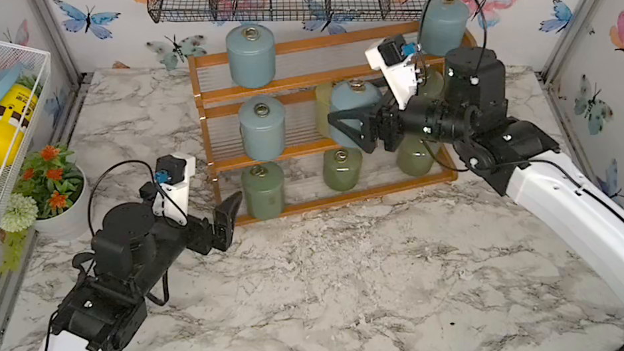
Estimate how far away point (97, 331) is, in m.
0.54
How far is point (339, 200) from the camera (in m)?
0.99
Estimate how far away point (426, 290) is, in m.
0.90
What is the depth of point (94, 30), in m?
1.17
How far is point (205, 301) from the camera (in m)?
0.89
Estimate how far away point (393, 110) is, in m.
0.65
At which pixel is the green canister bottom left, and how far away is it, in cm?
(263, 181), 92.1 cm
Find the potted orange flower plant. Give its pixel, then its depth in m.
(49, 198), 0.864 m
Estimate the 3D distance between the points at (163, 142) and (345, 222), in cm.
43.7
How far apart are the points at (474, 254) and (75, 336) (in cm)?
71.0
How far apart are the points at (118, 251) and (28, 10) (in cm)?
76.3
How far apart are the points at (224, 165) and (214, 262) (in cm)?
19.7
